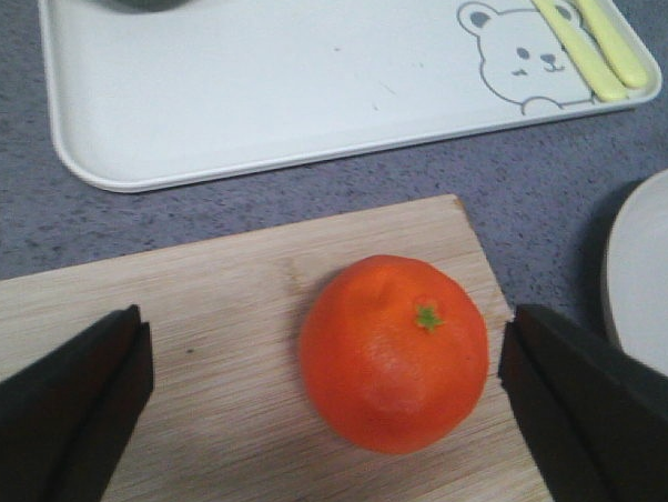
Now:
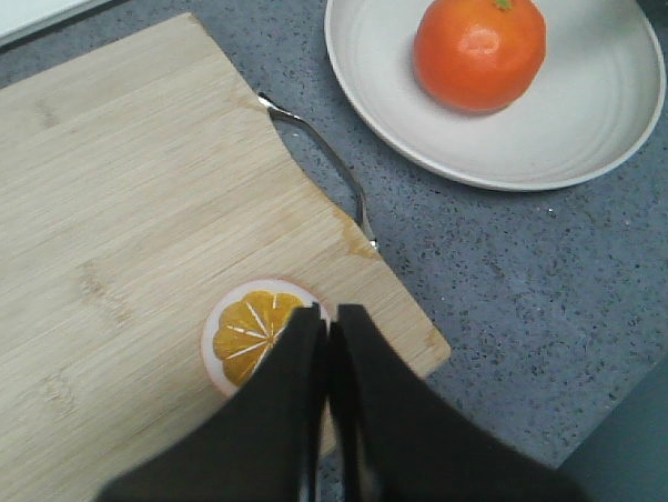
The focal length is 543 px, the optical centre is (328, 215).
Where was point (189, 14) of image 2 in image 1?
[454, 197]
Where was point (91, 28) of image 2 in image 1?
[341, 173]
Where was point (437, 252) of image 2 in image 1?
out of view
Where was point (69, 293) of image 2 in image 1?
out of view
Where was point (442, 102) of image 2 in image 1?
out of view
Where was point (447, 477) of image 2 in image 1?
on the gripper
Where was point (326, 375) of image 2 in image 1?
on the gripper
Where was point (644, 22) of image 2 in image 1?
out of view
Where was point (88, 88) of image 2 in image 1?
[340, 256]
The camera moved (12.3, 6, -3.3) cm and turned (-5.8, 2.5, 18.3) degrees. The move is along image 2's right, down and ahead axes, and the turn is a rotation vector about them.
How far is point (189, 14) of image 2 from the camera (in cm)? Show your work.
Same point in image 1: (454, 197)
Lens distortion: small
Without the rotation = (454, 197) rotated by (5.8, -2.5, -18.3) degrees = (410, 108)
Parallax in x = 410 - 189 = 221 px
Pixels from centre = 410 - 328 = 82 px
Depth = (focal length * move right - pixels from centre * move ahead) / parallax = (543 * 12.3 - 82 * (-3.3)) / 221 = (6678.9 - (-270.6)) / 221 = 6949.5 / 221 = 31.4 cm
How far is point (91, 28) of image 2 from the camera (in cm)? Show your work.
Same point in image 1: (341, 173)
Lens distortion: small
Without the rotation = (341, 173) rotated by (5.8, -2.5, -18.3) degrees = (295, 120)
Parallax in x = 295 - 91 = 204 px
Pixels from centre = 295 - 328 = -33 px
Depth = (focal length * move right - pixels from centre * move ahead) / parallax = (543 * 12.3 - (-33) * (-3.3)) / 204 = (6678.9 - 108.9) / 204 = 6570 / 204 = 32.2 cm
